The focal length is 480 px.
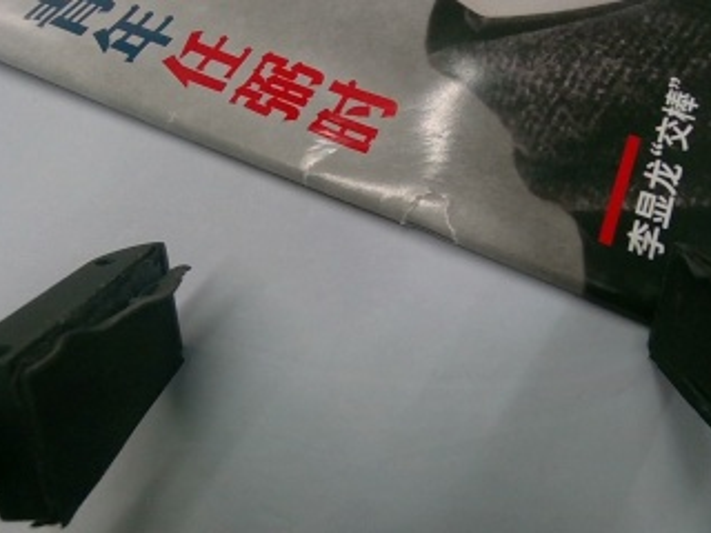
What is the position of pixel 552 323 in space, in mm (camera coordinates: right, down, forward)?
(45, 13, 109)

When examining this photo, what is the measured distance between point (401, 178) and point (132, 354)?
2.86 inches

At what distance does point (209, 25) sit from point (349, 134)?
56mm

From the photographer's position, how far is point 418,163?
0.121 metres

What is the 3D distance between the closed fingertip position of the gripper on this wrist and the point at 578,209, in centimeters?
4.1

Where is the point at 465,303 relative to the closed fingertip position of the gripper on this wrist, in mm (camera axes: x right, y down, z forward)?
(9, 7, 1)

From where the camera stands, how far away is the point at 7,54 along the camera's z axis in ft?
0.462

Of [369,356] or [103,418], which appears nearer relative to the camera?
[103,418]

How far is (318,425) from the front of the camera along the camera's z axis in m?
0.101

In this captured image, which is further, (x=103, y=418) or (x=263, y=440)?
(x=263, y=440)

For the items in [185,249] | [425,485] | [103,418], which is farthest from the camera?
[185,249]

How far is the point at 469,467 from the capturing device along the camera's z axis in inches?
3.81

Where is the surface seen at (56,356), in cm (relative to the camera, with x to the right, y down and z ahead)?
(-3.7, 1.1, 6.2)

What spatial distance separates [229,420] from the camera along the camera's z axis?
10.3 centimetres

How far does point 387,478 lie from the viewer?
0.097 m

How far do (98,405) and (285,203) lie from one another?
0.219 feet

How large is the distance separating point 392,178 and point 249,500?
7.8 cm

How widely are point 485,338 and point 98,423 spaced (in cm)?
7.6

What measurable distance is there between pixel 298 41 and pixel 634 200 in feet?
0.328

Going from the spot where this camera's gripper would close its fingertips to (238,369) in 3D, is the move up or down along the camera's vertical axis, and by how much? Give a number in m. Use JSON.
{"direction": "down", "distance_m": 0.020}

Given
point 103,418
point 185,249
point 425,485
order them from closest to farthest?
point 103,418 < point 425,485 < point 185,249

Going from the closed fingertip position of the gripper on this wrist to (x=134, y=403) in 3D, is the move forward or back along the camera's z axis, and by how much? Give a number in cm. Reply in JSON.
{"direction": "back", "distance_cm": 3.3}

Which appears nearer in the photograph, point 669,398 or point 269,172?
point 669,398

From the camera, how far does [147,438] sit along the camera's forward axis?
10.3cm

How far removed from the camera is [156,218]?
0.123m

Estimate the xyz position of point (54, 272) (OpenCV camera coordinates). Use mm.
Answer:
(-71, 1, 118)

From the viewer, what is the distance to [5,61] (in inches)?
5.57
